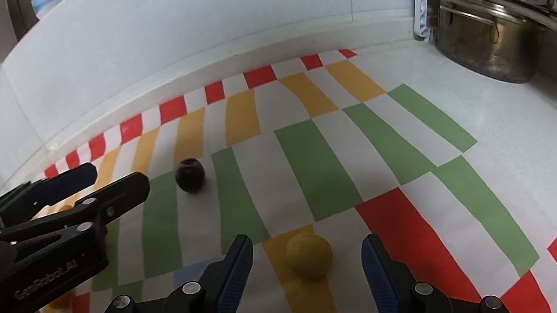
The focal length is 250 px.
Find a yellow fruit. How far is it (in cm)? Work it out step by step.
Location: (308, 257)
Edges: (288, 241), (329, 269)
Size in pixels = √((329 - 288)² + (269 - 241)²) = 50 px
Real size ≈ 2.8 cm
Depth = focal length · real size / size in pixels = 250 · 2.8 / 50 = 14.0 cm
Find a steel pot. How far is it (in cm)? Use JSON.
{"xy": [489, 45], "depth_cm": 25.2}
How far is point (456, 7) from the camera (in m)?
0.26
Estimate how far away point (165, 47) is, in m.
0.28
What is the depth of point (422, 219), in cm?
15.8
